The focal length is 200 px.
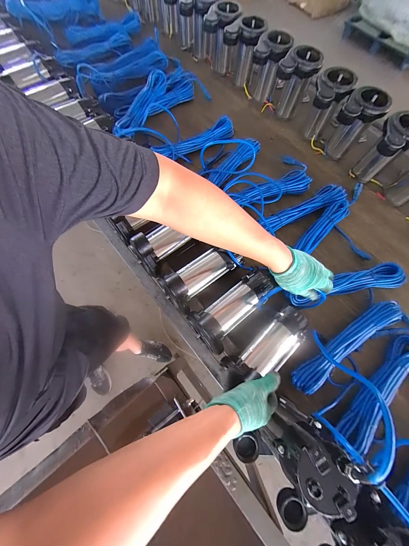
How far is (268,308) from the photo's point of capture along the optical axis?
57.4 cm

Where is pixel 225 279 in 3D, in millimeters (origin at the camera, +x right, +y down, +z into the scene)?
(63, 19, 601)

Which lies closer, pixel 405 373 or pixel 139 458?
pixel 139 458

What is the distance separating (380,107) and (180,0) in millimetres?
910

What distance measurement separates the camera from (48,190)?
0.19 m

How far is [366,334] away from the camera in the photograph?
1.739 ft

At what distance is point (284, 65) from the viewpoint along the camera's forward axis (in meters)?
0.69

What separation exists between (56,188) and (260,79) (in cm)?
99.6

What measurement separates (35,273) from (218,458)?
0.56 meters

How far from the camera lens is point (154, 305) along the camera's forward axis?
139.7 cm

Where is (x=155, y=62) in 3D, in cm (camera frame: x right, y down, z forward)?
(-21.8, -93.5, 89.1)

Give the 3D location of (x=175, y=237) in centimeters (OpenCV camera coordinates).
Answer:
(-8.3, -10.4, 58.4)

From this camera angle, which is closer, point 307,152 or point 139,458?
point 139,458

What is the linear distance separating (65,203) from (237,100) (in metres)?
1.03

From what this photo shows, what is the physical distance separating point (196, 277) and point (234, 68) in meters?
1.00

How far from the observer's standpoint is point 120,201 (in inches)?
9.50

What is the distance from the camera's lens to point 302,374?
49.6cm

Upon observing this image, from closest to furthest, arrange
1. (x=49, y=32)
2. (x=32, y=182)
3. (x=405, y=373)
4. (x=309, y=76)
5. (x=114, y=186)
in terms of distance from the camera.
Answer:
(x=32, y=182) < (x=114, y=186) < (x=405, y=373) < (x=309, y=76) < (x=49, y=32)

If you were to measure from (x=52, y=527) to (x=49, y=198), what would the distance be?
308 millimetres

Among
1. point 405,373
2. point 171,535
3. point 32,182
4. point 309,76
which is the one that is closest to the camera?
point 32,182

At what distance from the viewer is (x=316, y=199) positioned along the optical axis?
0.68m

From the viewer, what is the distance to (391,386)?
49.0 centimetres

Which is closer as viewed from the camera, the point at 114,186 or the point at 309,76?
the point at 114,186
